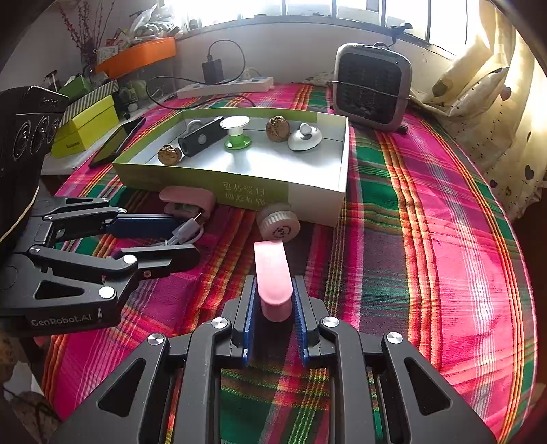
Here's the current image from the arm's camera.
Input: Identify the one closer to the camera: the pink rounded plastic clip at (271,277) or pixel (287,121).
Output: pink rounded plastic clip at (271,277)
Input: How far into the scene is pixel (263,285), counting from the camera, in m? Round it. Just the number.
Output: 0.10
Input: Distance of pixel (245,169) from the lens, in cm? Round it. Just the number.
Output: 20
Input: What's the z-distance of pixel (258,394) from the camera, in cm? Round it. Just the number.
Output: 9
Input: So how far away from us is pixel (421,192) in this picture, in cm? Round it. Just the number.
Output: 18
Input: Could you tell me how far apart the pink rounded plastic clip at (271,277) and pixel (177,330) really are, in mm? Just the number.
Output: 70
